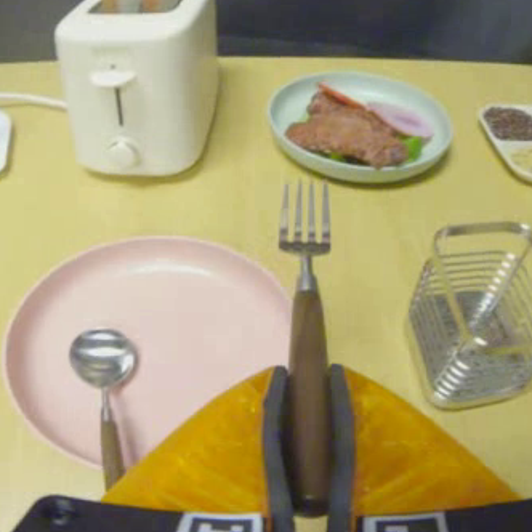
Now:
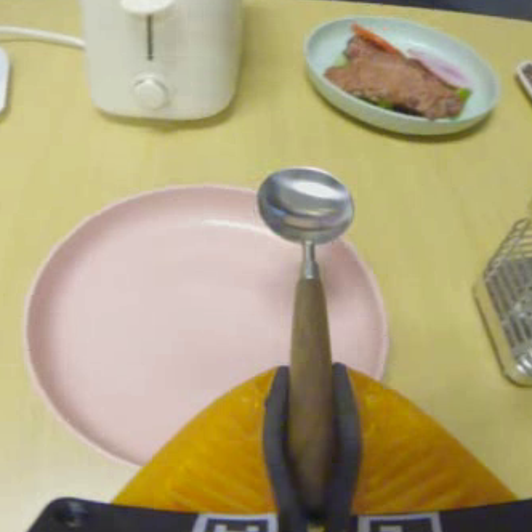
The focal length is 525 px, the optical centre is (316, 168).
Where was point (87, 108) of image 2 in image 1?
[75, 165]
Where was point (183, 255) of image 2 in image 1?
[145, 294]
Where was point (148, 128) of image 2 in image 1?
[126, 184]
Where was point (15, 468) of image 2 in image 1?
out of view
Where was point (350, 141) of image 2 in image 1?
[305, 191]
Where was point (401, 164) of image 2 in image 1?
[351, 210]
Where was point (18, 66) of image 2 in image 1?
[19, 128]
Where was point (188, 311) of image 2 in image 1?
[145, 341]
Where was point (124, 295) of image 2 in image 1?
[93, 326]
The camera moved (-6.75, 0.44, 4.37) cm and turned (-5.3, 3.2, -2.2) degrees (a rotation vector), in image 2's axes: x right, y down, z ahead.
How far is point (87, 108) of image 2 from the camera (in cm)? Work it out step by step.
Same point in image 1: (75, 165)
Lens distortion: too large to triangulate
Depth by eye ~ 43.9 cm
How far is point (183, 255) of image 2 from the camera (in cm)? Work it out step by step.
Same point in image 1: (145, 294)
Lens distortion: too large to triangulate
Depth by eye ~ 32.8 cm
